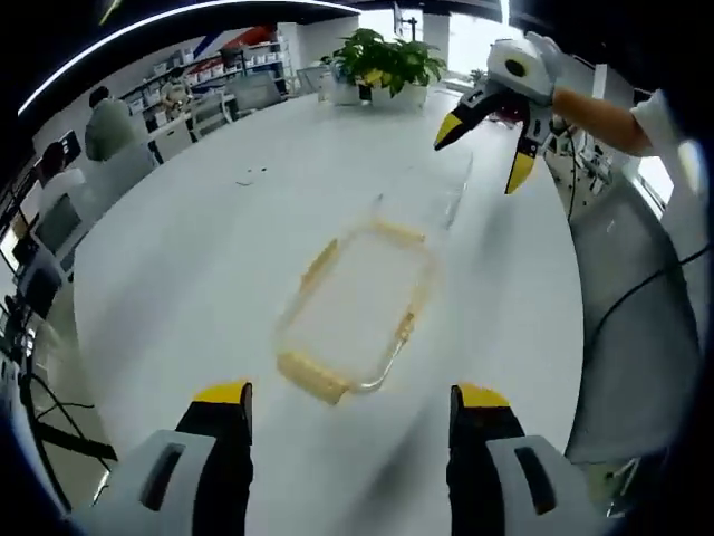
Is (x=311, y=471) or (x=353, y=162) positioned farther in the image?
(x=353, y=162)

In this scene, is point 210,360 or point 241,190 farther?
point 241,190

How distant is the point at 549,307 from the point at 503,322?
0.081 metres

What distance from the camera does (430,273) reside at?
0.808 ft

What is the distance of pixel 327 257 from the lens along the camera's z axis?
0.263 m

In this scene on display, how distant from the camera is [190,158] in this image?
0.567 metres

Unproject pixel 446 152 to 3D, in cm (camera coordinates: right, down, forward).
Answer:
(20.6, -27.5, 44.3)

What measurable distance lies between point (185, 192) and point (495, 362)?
0.617 m

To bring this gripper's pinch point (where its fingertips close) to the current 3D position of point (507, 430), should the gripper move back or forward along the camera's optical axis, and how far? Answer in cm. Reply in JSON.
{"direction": "back", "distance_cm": 6.5}

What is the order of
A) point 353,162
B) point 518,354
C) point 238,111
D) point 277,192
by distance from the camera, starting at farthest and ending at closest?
point 238,111 → point 353,162 → point 277,192 → point 518,354

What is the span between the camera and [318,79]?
28.36 inches

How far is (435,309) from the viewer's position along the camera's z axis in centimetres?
22.0

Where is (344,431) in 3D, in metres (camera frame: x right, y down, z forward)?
(-0.008, 0.122, 0.158)

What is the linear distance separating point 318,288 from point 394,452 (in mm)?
171

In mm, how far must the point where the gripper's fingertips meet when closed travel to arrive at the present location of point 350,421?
75

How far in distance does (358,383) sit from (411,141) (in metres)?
0.519

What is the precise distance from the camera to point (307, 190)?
1.154ft

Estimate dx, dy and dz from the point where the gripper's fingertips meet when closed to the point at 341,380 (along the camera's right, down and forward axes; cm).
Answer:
(-0.7, 3.6, 5.9)

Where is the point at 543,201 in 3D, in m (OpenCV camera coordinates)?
(0.383, -0.151, 0.342)

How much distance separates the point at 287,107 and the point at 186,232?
0.835 metres

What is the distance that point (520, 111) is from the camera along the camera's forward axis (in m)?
0.174

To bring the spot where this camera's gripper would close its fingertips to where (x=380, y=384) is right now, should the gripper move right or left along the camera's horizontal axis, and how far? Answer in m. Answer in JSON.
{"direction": "right", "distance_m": 0.025}

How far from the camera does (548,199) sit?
0.349 meters

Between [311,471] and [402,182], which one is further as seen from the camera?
[402,182]

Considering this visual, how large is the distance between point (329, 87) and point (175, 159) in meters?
0.657

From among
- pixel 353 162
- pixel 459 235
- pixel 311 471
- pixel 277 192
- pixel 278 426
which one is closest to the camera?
pixel 311 471

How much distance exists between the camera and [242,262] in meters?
0.266
